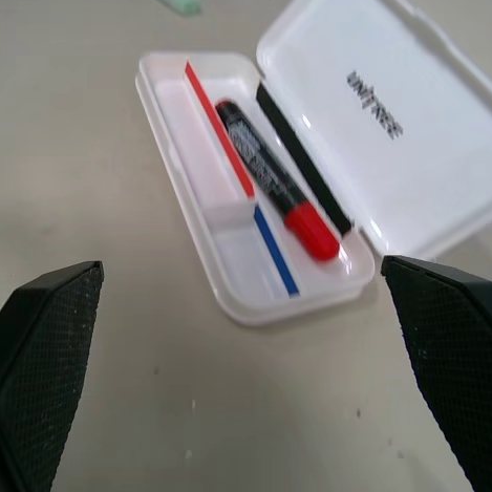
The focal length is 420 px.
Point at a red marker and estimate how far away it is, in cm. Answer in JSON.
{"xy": [276, 183], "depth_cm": 26.1}
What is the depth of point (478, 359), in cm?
6.8
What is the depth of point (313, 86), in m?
0.297
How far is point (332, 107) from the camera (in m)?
0.287
